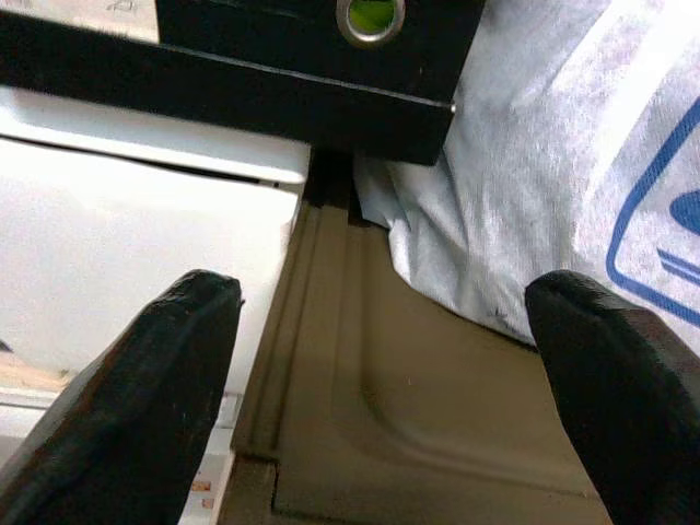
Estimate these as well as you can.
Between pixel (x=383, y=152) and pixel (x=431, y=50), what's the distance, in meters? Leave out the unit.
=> 0.050
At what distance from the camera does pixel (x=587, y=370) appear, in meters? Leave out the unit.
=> 0.077
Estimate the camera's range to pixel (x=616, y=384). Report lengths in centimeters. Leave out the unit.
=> 6.9
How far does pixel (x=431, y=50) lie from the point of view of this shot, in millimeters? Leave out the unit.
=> 180
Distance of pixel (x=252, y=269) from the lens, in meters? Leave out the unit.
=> 0.238
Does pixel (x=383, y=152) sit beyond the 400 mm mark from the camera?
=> No.
